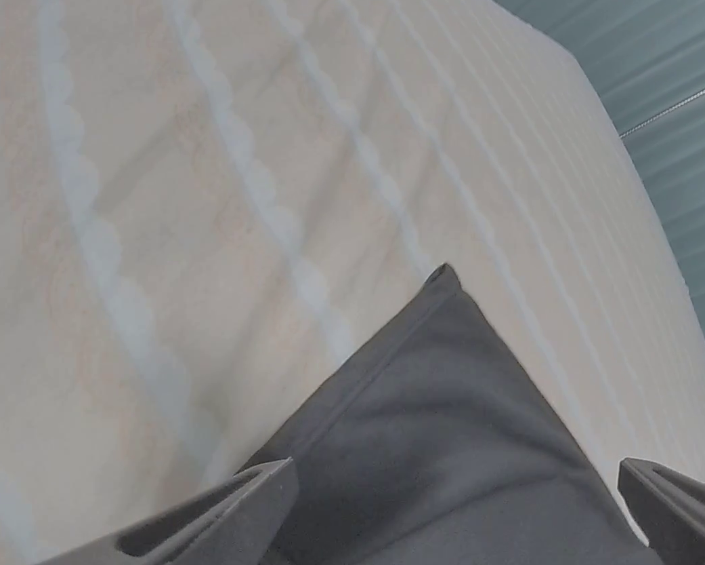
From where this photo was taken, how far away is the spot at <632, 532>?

0.226 m

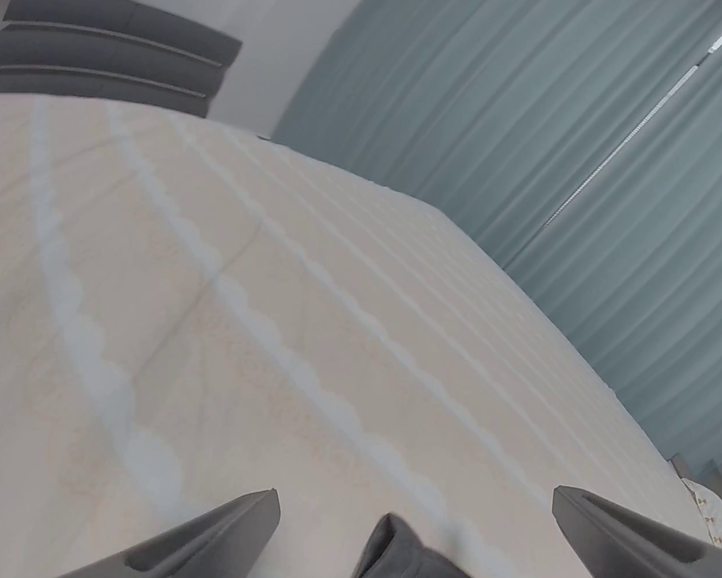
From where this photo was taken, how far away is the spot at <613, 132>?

0.941 m

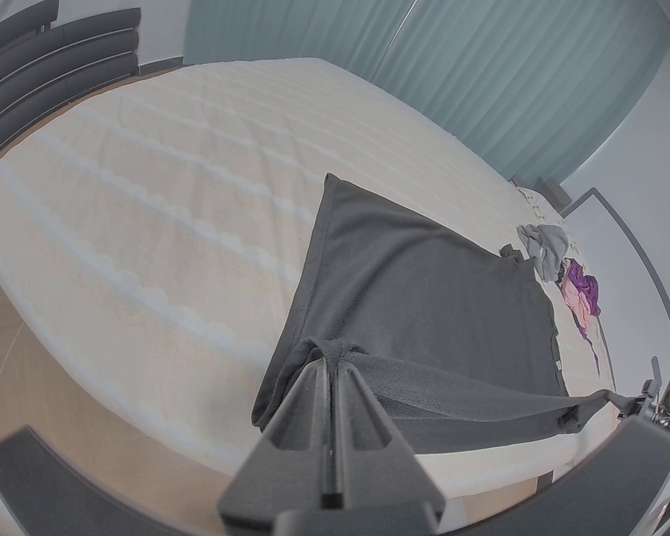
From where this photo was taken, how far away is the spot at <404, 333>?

0.213 m

